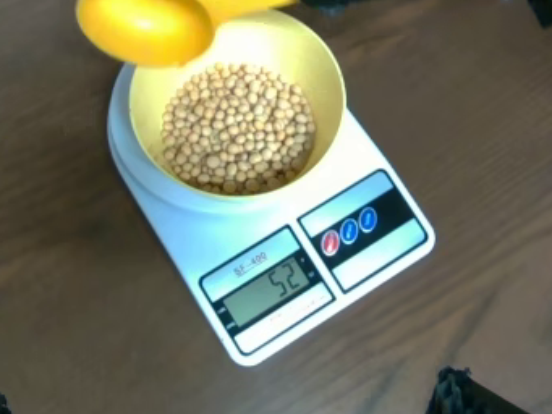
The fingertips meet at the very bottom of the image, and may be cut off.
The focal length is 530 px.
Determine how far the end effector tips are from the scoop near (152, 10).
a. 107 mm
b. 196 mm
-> b.
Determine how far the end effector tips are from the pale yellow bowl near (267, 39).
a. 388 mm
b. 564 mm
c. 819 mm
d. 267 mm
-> d.
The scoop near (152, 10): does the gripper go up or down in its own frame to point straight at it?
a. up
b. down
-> a.
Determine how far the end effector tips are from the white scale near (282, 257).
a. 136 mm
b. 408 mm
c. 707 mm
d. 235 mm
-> d.
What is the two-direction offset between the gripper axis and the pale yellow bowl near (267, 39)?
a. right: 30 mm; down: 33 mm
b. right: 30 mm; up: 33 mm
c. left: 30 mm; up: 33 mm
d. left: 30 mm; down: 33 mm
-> b.
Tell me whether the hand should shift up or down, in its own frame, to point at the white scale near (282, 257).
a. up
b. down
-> b.
